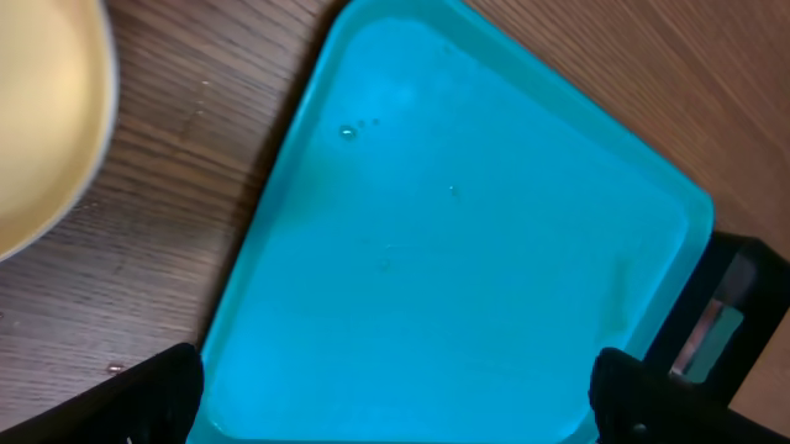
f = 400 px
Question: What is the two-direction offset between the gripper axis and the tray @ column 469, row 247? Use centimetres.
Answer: 5.1 to the right; 6.7 down

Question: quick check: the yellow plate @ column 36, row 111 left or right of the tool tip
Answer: left

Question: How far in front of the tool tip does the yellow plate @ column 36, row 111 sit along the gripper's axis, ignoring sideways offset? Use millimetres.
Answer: 92

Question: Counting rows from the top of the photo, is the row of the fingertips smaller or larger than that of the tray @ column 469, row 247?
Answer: larger

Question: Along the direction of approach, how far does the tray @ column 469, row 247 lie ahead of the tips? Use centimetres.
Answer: 17.4

